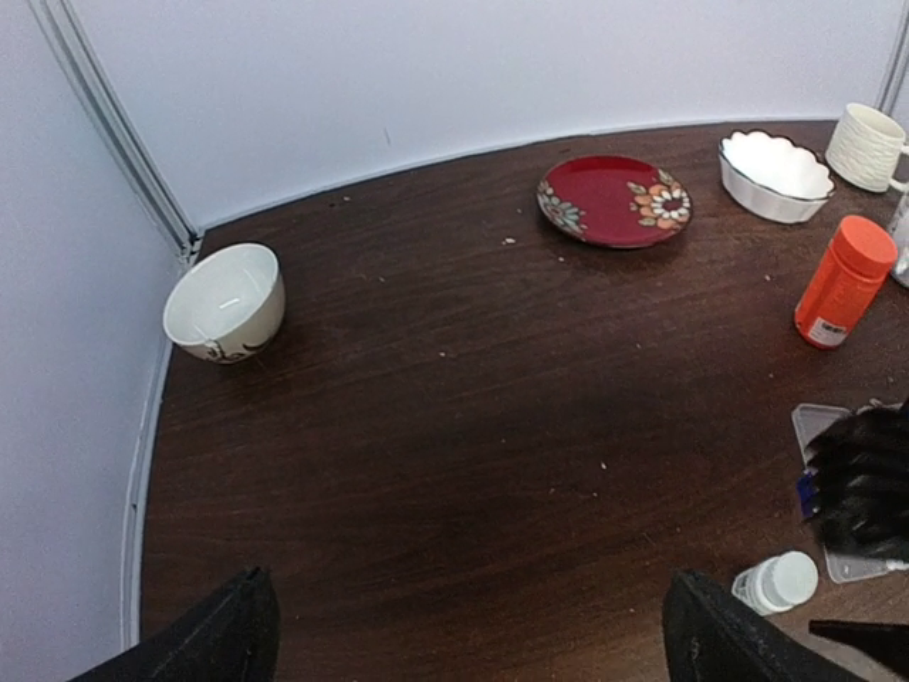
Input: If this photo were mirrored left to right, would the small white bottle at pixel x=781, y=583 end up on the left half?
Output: yes
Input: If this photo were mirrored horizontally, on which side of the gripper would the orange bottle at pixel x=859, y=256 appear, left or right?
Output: left
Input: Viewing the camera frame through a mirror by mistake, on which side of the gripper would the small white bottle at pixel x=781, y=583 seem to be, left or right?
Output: left
